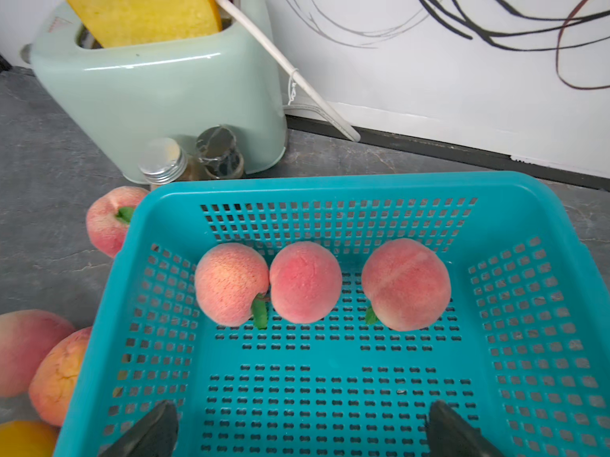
Operator: Packing a shelf left to right in the order shown in the photo, does the orange-red peach seen at (x=305, y=271) go in before or after the pink peach seen at (x=109, y=213)?
Robot: After
Operator: If a text caption were centered exactly between the orange-red peach seen at (x=305, y=271) and the pink peach seen at (x=109, y=213), on which side of the caption would the orange-red peach seen at (x=305, y=271) be: left or right?
Robot: Right
